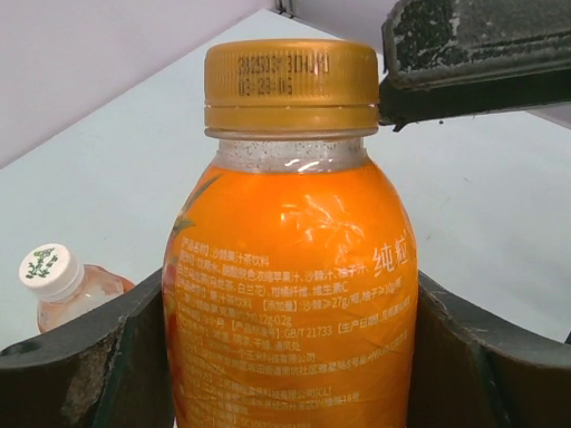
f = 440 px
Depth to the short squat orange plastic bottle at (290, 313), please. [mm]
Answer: 83
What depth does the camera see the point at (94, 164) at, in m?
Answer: 0.629
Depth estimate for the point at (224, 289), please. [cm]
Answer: 8.6
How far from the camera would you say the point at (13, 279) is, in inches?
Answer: 20.4
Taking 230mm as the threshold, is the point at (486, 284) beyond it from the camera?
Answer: yes
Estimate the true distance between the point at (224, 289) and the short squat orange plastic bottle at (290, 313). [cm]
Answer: 1.4
